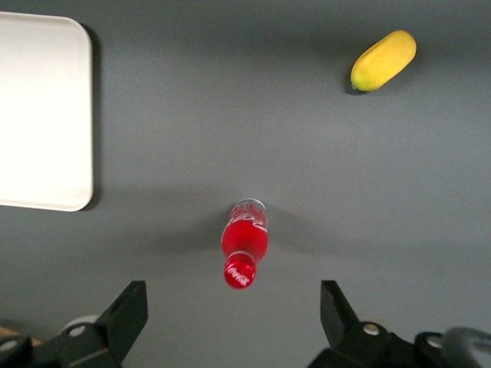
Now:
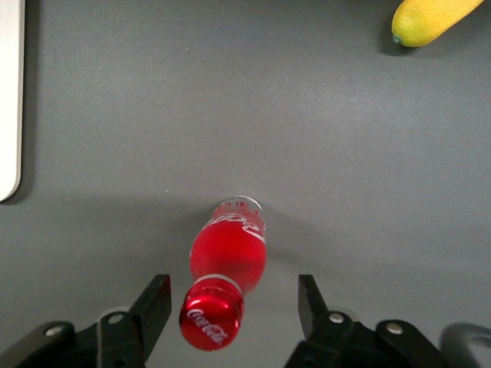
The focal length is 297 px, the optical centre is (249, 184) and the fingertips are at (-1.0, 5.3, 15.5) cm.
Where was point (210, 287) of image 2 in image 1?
[238, 257]
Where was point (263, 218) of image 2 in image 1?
[266, 213]
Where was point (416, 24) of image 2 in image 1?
[365, 79]
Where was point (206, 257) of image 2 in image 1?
[232, 243]
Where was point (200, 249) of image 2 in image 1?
[228, 238]
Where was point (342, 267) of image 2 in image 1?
[324, 246]
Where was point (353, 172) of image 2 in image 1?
[329, 178]
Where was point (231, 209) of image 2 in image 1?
[244, 210]
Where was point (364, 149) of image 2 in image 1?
[336, 161]
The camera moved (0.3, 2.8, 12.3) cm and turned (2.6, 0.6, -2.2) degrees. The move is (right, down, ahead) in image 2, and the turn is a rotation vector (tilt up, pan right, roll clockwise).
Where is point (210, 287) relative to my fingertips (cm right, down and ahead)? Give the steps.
In image 1: (238, 257)
Lens distortion: small
Corrected for the turn = (238, 257) rotated by (-2.6, -0.6, 2.2) degrees = (232, 271)
Parallax in x = 232 − 210 = 22 px
Pixels from centre = 232 − 249 = -17 px
Depth = (focal length × move right − pixels from centre × move ahead) / parallax = (297 × 0.3 − (-17) × 12.3) / 22 = (89.1 − (-209.1)) / 22 = 298.2 / 22 = 13.6 cm
Right of the camera = (x − centre x) × depth / focal length = (210 − 249) × 13.6 / 297 = -1.8 cm
Down from the camera = (y − centre y) × depth / focal length = (287 − 184) × 13.6 / 297 = 4.7 cm
Offset = (right, down, depth) − fingertips = (-1.8, 4.7, 13.6) − (-1.0, 5.3, 15.5) = (-0.8, -0.6, -1.9) cm
If I closed now, would that point be between the fingertips? yes
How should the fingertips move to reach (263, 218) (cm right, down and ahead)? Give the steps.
In image 1: (266, 213)
Lens distortion: small
Corrected for the turn = (266, 213) rotated by (-2.6, -0.6, 2.2) degrees = (262, 227)
Parallax in y = 227 − 218 = 9 px, too small to triangulate
Estimated depth ≈ 30.9 cm
Right of the camera = (x − centre x) × depth / focal length = (263 − 249) × 30.9 / 297 = 1.5 cm
Down from the camera = (y − centre y) × depth / focal length = (218 − 184) × 30.9 / 297 = 3.5 cm
Offset = (right, down, depth) − fingertips = (1.5, 3.5, 30.9) − (-1.0, 5.3, 15.5) = (2.5, -1.8, 15.4) cm
If I closed now, would that point be between the fingertips? no
